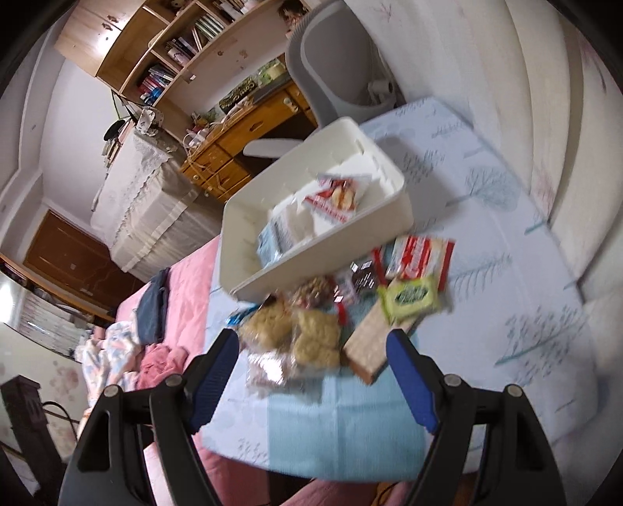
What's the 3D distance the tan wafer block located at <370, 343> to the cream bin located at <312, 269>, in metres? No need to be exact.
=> 0.14 metres
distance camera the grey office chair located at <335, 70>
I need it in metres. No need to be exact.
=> 0.42 metres
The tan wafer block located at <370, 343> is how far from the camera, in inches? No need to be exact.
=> 11 inches
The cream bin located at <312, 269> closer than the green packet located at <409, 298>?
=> No
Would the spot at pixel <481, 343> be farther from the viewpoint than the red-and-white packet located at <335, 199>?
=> No
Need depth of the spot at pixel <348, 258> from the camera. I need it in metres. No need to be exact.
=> 0.35 metres
